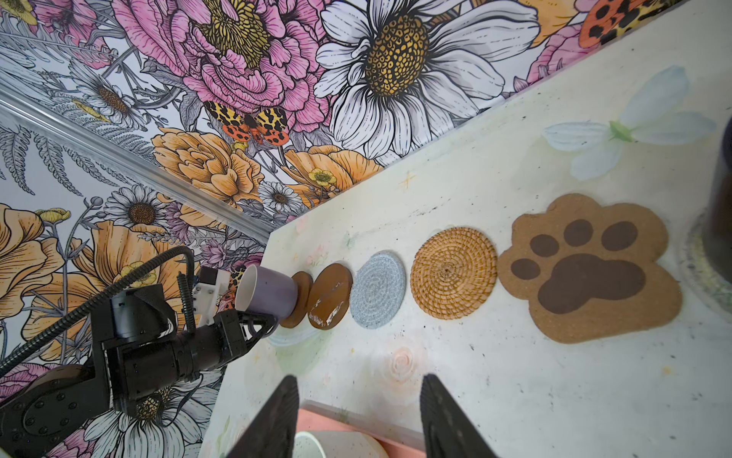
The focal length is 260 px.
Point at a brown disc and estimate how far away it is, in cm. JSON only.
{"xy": [329, 302], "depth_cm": 43.3}
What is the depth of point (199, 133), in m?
0.540
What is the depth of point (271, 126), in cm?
49.0
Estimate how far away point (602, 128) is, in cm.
25.2
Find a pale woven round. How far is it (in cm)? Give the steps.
Pixel: (453, 269)
Opposite edges: (453, 228), (453, 318)
Span in pixels = 318 - 228 = 90 px
True span ~ 10.3 cm
Depth = focal length * true span / span in pixels = 260 * 10.3 / 90 = 29.8 cm
